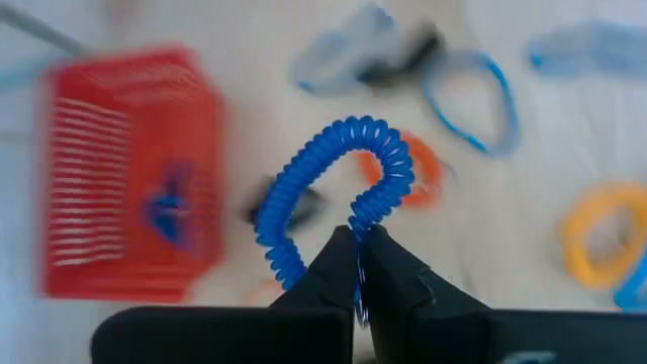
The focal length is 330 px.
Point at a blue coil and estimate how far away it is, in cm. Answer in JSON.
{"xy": [356, 134], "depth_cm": 10.4}
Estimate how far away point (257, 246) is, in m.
0.236
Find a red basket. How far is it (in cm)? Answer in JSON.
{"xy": [133, 241], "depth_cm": 25.9}
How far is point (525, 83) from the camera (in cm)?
20.4
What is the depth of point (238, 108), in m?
0.250
